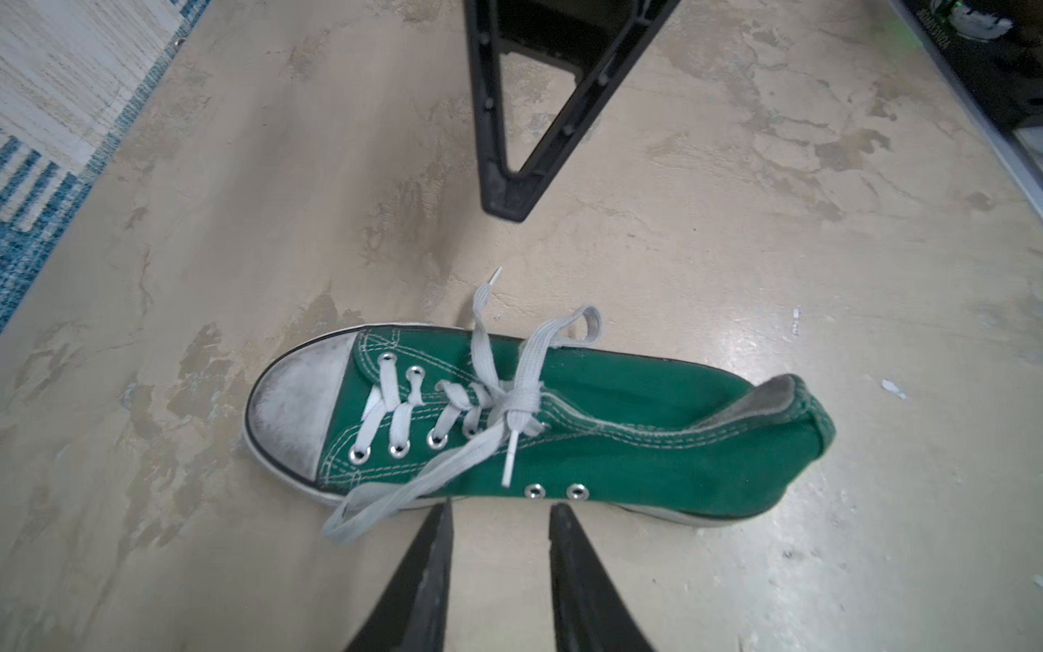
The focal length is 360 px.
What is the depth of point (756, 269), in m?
0.22
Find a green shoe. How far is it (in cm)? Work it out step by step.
Position in the image: (385, 419)
Opposite edges: (245, 416), (808, 391)
Apparent span = √((808 - 245)² + (416 - 391)²) = 564 px
Actual span ≈ 24.1 cm
Depth = focal length × actual span / apparent span = 360 × 24.1 / 564 = 15.4 cm
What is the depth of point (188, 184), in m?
0.33
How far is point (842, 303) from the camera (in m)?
0.20
